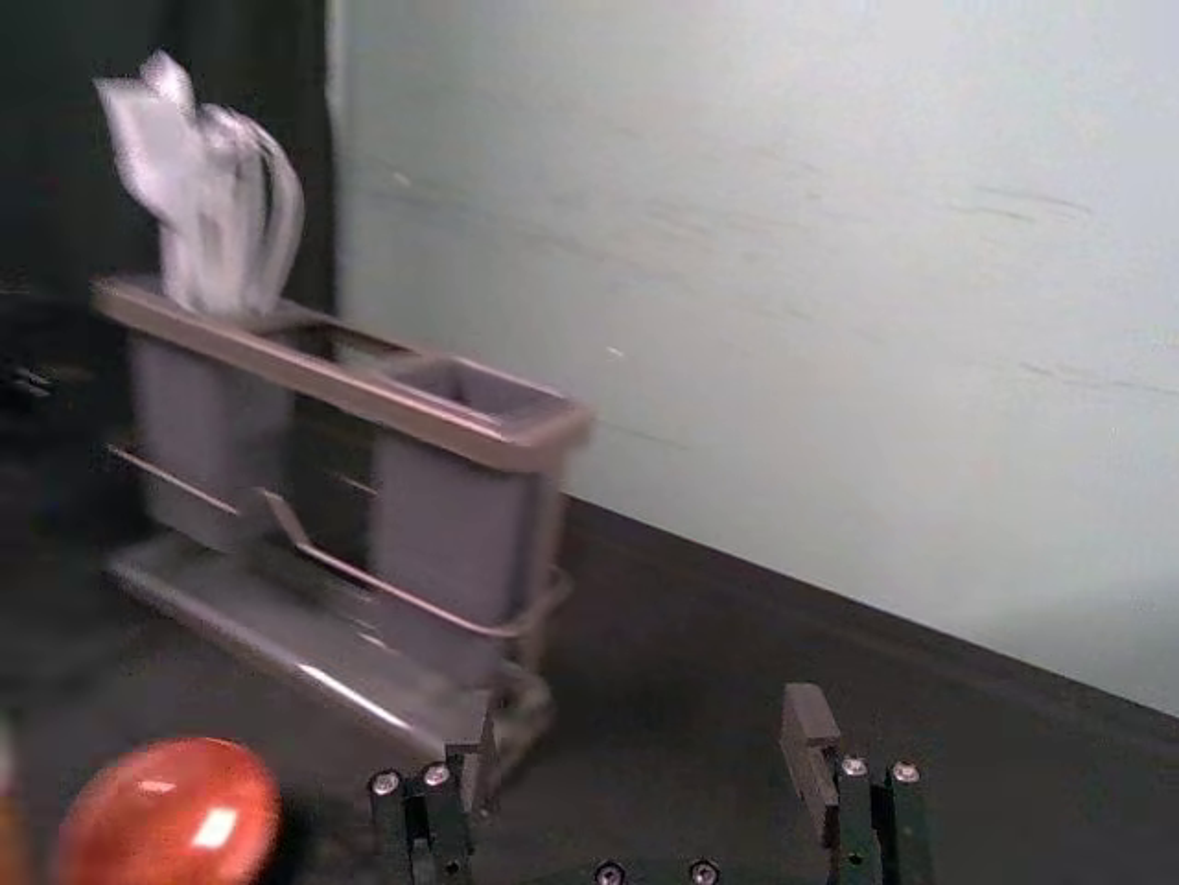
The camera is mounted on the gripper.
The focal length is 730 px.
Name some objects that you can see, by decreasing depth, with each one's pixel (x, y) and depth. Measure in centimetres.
- gray utensil holder: [221, 430], 33.2 cm
- white plastic utensil: [227, 201], 32.4 cm
- gray utensil holder: [468, 539], 27.7 cm

